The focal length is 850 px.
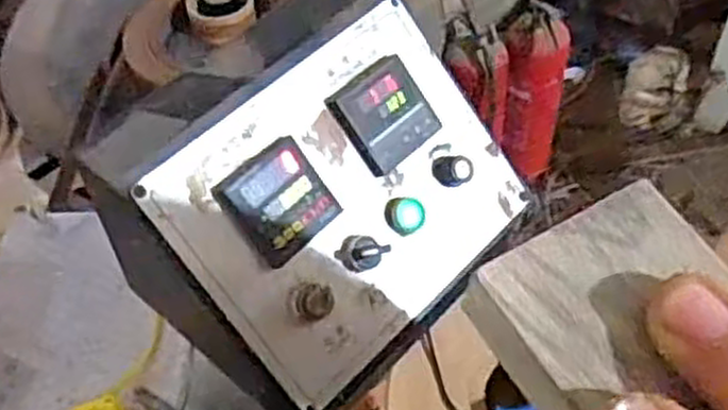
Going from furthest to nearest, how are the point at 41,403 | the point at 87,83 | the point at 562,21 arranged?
1. the point at 562,21
2. the point at 87,83
3. the point at 41,403

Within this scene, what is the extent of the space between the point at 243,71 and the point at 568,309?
49.9 centimetres

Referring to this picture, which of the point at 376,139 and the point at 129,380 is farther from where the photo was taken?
the point at 129,380

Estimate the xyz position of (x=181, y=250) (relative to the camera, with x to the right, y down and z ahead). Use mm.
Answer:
(-127, 31, 586)

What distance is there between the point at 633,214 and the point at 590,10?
206.7 cm

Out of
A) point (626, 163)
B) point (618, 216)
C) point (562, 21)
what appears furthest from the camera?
point (626, 163)

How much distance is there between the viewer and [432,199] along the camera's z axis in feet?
2.248

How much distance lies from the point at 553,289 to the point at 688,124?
6.507 ft

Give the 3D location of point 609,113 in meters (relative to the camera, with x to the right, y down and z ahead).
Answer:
(0.615, -0.230, 2.128)

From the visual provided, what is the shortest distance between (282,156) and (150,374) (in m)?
0.298

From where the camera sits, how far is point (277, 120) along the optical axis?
0.628 m

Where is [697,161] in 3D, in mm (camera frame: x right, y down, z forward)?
(791, -102, 2012)

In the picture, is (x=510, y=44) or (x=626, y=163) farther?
(x=626, y=163)

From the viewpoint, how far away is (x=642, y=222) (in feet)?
0.560

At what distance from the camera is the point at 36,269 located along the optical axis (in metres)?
0.796

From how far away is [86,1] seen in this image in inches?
45.67

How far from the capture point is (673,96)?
2.059 m

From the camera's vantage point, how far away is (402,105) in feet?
2.199

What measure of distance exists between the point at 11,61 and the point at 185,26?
0.230 metres

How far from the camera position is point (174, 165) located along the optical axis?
59.0cm

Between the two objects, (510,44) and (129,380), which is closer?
(129,380)

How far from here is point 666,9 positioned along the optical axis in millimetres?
2223

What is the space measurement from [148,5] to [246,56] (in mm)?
558
